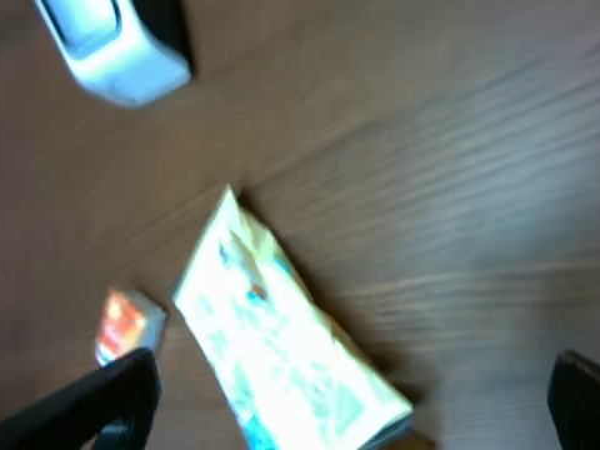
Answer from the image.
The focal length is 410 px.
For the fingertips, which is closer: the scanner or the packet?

the packet

